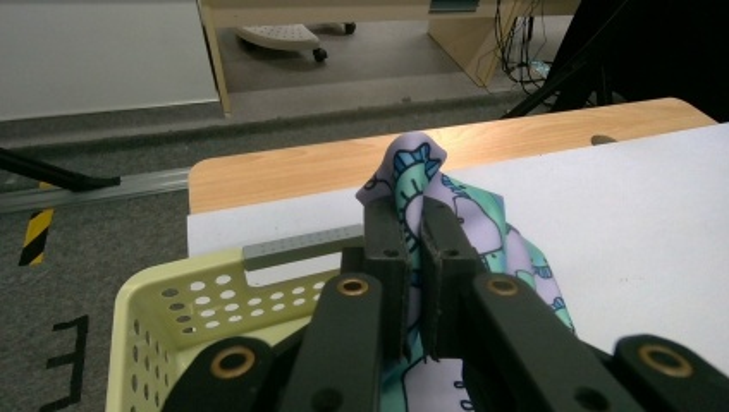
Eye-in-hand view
Is the grey floor rail located at (140, 184) more in the foreground than the surface at (528, 297)? Return a boolean. false
How distant is the surface at (528, 297) from the grey floor rail located at (140, 184)? about 1282 millimeters
Please verify whether the lens is less than 700 millimeters from the surface at (511, 19). Return a boolean. false
